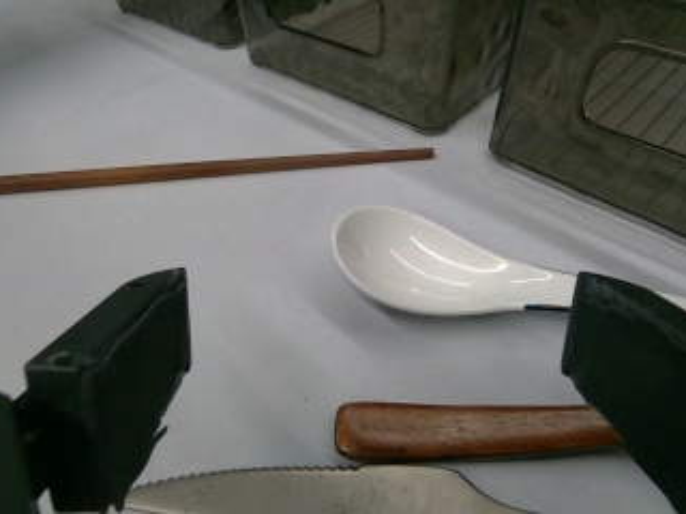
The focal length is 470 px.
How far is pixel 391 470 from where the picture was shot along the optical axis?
12.5 centimetres

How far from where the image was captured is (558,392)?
0.458 feet

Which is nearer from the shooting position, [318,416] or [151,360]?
[151,360]

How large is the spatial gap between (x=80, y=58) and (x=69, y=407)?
1.156 ft

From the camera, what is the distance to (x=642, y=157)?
0.558 ft

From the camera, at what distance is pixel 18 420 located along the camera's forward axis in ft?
0.182

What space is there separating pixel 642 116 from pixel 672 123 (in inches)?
0.51

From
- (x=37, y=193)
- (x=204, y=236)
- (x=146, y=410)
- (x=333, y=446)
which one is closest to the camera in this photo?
(x=146, y=410)

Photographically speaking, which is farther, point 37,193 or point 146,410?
point 37,193

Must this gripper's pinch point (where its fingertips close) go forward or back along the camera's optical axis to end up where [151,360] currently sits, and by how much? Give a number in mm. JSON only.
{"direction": "back", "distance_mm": 42}

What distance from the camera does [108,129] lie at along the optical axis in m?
0.260

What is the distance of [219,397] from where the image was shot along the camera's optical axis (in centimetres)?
14.5

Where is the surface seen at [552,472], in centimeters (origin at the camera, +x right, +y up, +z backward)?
(5.5, -5.7, -12.4)

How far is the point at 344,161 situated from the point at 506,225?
0.080 metres

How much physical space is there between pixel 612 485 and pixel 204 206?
177mm

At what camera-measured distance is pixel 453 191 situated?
0.204 meters

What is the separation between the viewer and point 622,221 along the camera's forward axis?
0.608 feet

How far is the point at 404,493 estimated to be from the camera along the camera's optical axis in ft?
0.396

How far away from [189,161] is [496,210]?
0.148 meters

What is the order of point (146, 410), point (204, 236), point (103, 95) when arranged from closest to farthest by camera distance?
point (146, 410)
point (204, 236)
point (103, 95)

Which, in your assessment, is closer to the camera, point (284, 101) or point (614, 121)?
point (614, 121)

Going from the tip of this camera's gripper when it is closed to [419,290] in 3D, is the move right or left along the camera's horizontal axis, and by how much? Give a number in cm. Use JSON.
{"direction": "right", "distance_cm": 2.0}

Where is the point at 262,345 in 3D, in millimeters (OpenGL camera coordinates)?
(-27, -30, -157)

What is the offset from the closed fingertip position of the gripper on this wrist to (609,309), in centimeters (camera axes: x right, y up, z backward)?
(4.1, -0.3, 3.0)

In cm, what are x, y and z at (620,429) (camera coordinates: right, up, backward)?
(4.7, -2.9, -8.0)

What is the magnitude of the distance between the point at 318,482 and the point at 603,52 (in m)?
0.163

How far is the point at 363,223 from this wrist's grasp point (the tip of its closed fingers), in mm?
58
